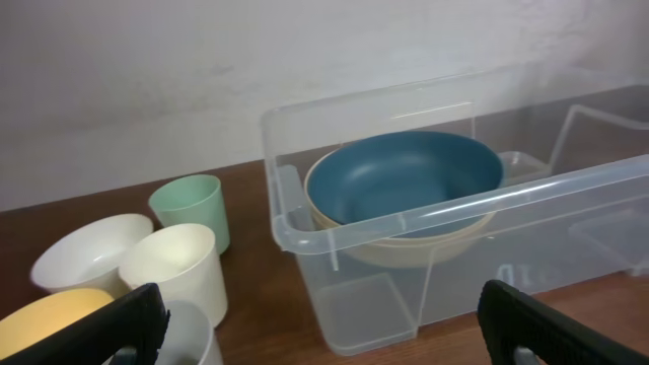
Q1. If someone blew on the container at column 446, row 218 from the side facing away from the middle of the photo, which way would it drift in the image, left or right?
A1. Left.

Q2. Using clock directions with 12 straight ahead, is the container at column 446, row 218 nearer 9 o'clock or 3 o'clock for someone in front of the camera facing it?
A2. 9 o'clock.

